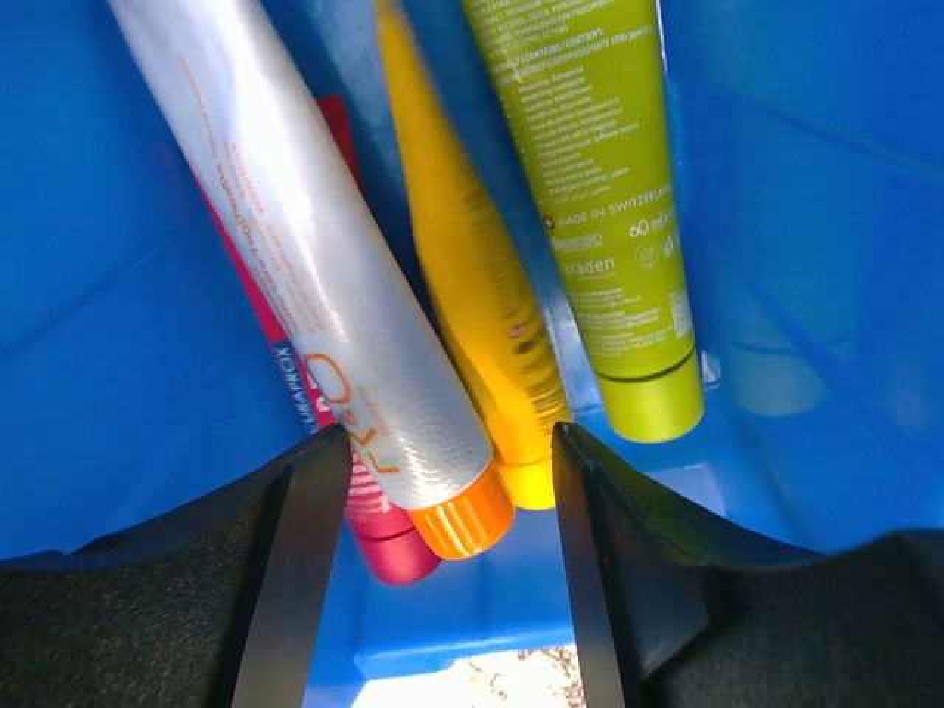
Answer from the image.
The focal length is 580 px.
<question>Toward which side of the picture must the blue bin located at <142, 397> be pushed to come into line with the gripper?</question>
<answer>right</answer>
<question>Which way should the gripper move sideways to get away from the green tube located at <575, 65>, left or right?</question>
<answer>left</answer>
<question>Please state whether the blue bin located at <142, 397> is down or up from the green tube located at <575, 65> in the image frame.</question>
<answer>down</answer>
